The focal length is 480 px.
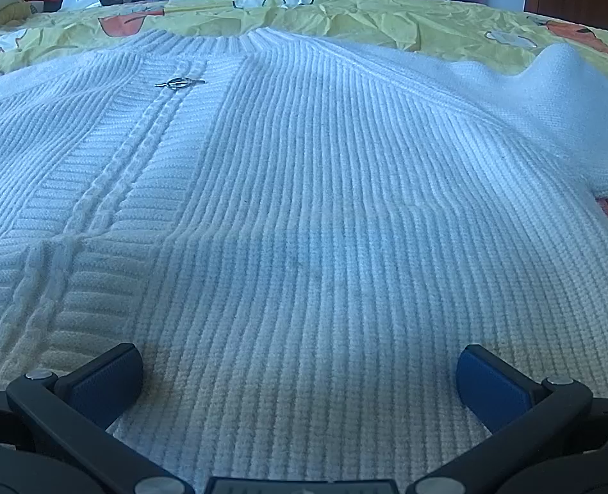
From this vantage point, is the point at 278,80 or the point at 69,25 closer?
the point at 278,80

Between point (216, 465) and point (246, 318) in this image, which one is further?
point (246, 318)

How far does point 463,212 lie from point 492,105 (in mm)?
121

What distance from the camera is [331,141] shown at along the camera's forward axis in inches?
9.80

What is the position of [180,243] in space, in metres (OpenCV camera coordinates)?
(-0.048, -0.001, 0.184)

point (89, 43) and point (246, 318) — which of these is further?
point (89, 43)

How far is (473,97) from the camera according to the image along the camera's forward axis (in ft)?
0.970

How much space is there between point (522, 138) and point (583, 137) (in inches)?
2.11

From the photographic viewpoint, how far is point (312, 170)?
22.8 centimetres

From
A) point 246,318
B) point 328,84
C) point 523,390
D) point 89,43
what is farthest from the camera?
point 89,43

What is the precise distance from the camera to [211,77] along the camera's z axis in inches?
13.13

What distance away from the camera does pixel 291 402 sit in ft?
0.430

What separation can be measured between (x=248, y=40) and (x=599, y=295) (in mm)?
344

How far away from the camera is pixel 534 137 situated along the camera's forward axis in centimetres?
23.8

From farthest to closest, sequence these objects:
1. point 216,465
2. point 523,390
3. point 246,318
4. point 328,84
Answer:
point 328,84, point 246,318, point 216,465, point 523,390

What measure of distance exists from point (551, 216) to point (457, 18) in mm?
438

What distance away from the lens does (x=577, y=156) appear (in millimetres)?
229

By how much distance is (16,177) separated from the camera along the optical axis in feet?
0.749

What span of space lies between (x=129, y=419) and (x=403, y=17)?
17.90 inches

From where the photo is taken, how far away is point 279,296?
16.3 centimetres

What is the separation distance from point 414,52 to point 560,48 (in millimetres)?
125

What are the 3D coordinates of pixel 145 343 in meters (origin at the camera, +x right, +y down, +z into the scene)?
(-0.051, 0.031, 0.147)

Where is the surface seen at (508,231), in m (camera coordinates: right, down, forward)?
(0.085, -0.006, 0.187)
